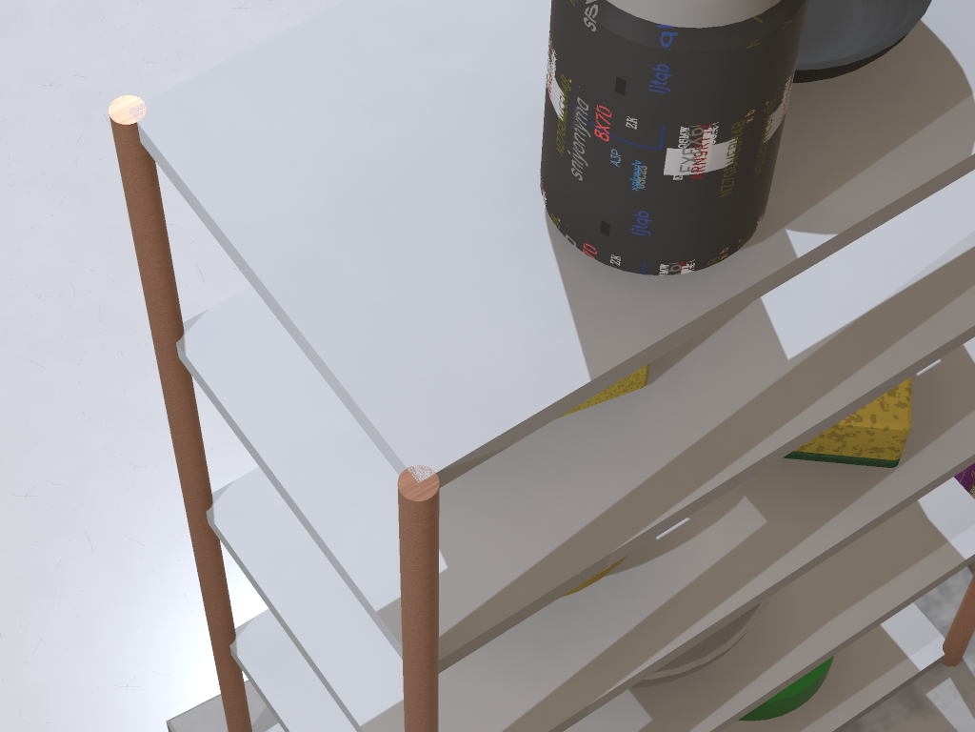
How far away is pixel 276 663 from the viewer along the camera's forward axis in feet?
3.64

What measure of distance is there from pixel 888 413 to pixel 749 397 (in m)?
0.14

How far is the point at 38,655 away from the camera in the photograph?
2.04m

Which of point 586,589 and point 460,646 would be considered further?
point 586,589

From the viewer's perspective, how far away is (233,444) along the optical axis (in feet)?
7.10

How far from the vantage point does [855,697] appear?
4.120 feet

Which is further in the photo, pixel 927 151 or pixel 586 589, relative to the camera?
pixel 586 589

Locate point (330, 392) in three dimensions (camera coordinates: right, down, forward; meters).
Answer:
(-0.061, 0.010, 0.871)

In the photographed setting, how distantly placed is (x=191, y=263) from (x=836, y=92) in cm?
155.8

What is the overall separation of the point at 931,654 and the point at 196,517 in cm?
48.0

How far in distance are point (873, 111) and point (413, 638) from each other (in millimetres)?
243

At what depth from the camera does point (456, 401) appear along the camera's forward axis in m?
0.71

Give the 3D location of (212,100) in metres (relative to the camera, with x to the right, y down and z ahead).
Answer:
(-0.095, -0.092, 0.772)

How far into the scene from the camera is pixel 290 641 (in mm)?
1116

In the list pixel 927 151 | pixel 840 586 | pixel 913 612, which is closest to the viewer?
pixel 927 151

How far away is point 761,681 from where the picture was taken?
3.640ft

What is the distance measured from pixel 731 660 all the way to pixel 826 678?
6.51 inches

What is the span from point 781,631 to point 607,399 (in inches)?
11.82

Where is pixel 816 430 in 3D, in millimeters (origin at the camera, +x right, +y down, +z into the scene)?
(129, 25, 872)

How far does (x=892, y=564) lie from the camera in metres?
1.15

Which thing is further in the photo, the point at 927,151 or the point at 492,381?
the point at 927,151

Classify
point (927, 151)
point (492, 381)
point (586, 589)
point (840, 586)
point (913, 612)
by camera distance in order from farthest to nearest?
point (913, 612) > point (840, 586) > point (586, 589) > point (927, 151) > point (492, 381)

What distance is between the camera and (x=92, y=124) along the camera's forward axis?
2373 millimetres
